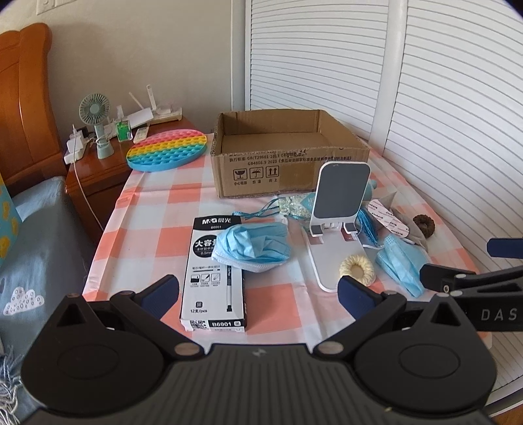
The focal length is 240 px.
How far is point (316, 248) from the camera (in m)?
0.30
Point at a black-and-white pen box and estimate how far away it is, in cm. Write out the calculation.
Pixel: (214, 278)
Edges: (185, 276), (242, 272)
Size in the image = sqrt((242 - 185)^2 + (276 - 272)^2) = 57 px
Actual size: about 6.2 cm
Distance = focal length * actual size / size in the image = 240 * 6.2 / 57 = 26.1 cm
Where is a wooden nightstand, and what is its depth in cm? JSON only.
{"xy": [94, 170], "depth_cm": 59.0}
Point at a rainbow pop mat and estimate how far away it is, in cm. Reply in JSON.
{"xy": [166, 153], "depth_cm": 49.2}
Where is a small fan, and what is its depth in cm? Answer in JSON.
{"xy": [94, 124], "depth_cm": 58.2}
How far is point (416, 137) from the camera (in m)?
0.45
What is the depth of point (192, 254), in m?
0.28
